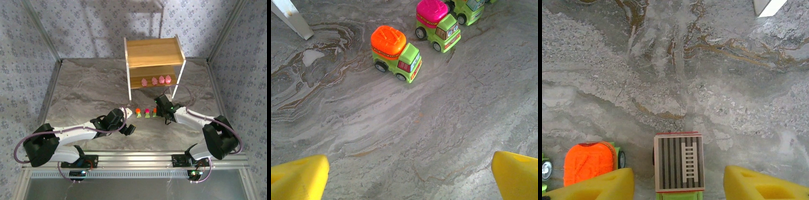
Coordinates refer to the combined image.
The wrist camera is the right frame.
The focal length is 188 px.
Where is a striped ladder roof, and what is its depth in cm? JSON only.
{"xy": [680, 169], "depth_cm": 9.6}
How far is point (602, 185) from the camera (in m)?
0.072
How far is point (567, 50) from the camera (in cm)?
14.1
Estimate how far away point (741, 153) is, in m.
0.134
